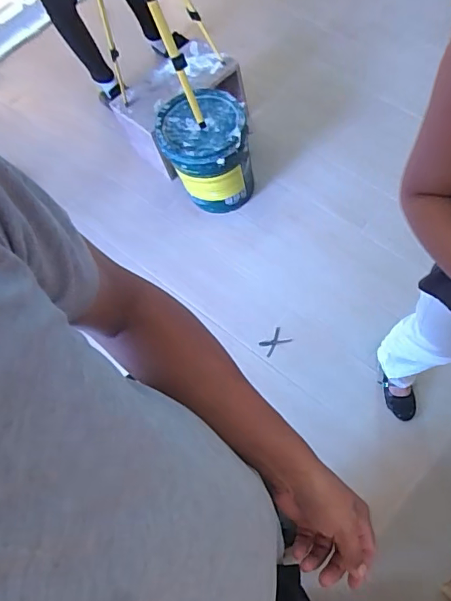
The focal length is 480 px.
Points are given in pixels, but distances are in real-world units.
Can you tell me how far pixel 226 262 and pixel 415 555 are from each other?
1268 millimetres

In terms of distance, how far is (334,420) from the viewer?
1443 mm

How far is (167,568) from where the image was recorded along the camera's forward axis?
0.925 feet

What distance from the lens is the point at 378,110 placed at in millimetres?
1951

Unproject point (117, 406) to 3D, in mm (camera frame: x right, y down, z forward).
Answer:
(-58, 63, 290)

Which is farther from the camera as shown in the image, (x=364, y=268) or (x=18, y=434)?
(x=364, y=268)

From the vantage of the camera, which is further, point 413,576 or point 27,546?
point 413,576

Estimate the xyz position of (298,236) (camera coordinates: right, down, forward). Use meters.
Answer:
(0.298, -0.236, 1.820)

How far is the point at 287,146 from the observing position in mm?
2021

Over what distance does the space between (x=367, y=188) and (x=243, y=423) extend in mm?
1484

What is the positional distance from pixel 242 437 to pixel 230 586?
165 millimetres

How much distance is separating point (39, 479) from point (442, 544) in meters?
1.30

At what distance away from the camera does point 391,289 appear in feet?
5.19

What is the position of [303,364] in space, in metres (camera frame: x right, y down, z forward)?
(0.269, 0.216, 1.536)

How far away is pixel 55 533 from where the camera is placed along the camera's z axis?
0.749ft

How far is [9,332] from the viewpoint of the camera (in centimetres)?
24.4

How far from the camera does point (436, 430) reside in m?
1.31

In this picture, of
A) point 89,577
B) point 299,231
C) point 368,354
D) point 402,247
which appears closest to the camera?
point 89,577

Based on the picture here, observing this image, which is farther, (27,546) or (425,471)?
(425,471)

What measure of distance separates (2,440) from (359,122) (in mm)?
1989

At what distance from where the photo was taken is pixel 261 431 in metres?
0.47

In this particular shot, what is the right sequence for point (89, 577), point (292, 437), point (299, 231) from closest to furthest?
point (89, 577)
point (292, 437)
point (299, 231)

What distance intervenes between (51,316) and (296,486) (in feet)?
0.98
